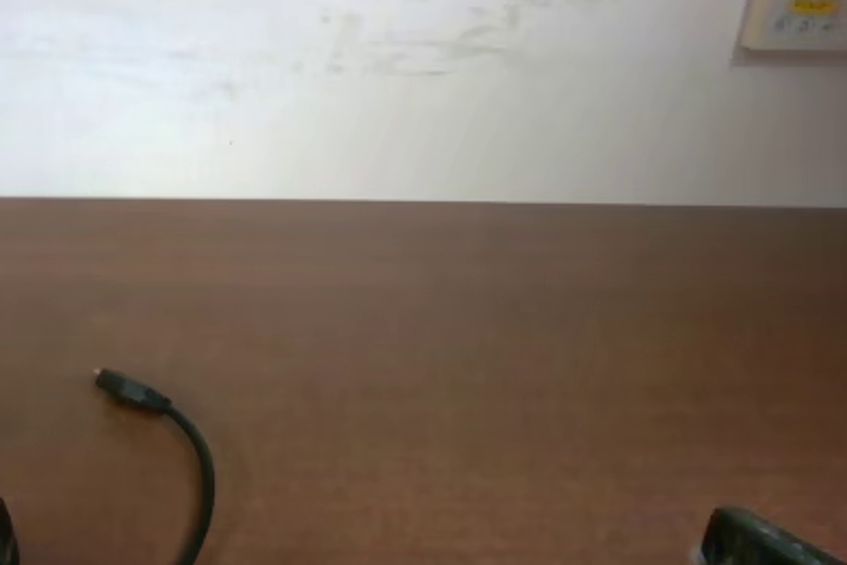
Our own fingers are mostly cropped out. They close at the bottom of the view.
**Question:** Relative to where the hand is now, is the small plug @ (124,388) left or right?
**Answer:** left

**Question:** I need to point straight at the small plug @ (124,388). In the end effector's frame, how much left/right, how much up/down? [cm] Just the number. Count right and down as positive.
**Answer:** (-12.6, 12.8)

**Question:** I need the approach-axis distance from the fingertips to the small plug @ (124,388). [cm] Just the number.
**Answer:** 24.0

